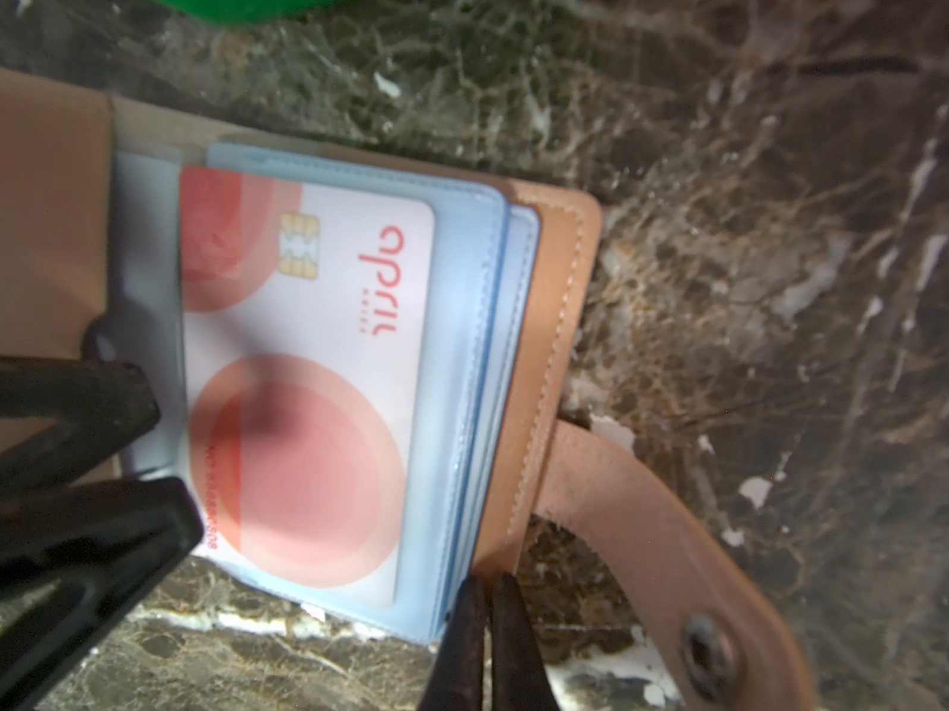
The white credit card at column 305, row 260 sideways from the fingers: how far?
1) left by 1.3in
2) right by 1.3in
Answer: 1)
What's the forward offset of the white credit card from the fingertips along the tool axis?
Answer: 0.5in.
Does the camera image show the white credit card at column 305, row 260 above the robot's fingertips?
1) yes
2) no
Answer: 1)
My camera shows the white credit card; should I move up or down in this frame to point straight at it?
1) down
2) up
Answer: 2)
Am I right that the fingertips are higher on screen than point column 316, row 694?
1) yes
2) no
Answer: 1)
